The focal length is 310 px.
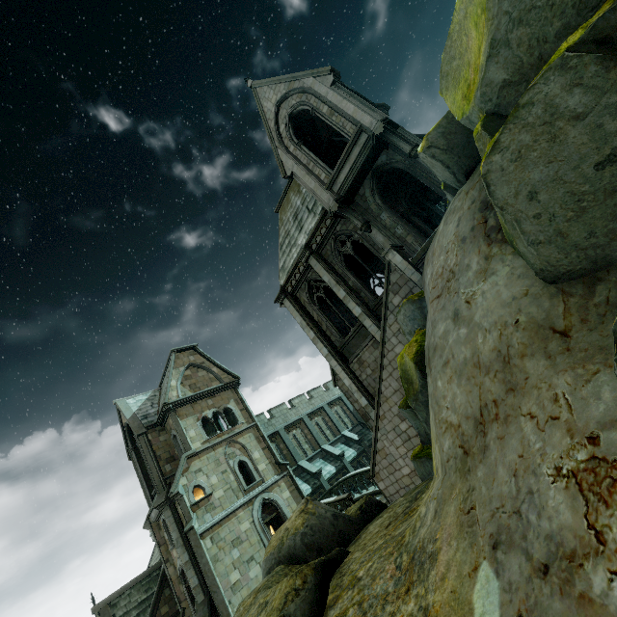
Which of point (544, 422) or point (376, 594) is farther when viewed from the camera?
point (376, 594)

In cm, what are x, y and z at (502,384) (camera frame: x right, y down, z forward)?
(262, 102, 416)

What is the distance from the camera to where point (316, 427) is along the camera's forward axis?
103 ft

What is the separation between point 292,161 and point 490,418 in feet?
52.3

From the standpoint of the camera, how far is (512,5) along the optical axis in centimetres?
489

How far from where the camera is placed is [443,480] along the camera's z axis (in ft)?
15.4

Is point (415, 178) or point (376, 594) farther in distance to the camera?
point (415, 178)

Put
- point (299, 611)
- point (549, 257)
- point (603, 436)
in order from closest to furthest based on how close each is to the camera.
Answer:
1. point (603, 436)
2. point (549, 257)
3. point (299, 611)

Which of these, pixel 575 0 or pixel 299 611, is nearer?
pixel 575 0

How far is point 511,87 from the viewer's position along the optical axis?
17.3ft

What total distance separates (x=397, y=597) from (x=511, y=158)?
5.91 metres

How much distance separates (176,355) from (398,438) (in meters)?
20.4

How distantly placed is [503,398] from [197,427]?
23.4 m

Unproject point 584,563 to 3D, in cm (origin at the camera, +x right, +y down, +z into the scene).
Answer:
(202, 187, 226)

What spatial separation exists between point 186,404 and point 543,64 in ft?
85.0

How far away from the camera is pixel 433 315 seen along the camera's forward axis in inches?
274

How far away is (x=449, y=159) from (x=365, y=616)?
367 inches

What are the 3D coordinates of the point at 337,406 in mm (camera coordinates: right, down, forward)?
(3309, 11012, 34719)

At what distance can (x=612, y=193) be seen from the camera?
3.36 metres

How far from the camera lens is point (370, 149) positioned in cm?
1393

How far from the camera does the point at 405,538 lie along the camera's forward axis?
16.8ft

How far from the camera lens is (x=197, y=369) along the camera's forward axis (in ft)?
87.7

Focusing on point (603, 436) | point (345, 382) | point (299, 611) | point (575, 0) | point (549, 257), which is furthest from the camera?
point (345, 382)
